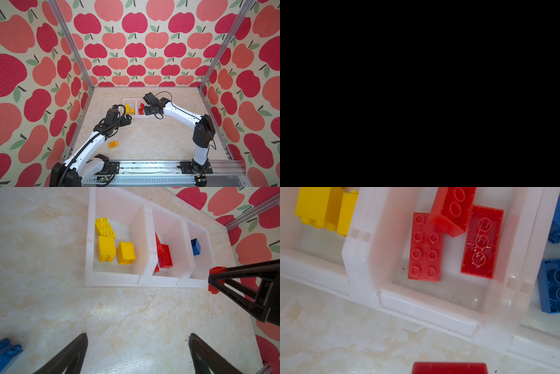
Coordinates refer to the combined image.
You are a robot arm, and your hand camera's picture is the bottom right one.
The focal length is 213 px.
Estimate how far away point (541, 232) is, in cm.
15.0
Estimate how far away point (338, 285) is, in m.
0.200
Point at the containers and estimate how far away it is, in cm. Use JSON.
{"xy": [427, 308], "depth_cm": 18.8}
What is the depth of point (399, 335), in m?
0.233
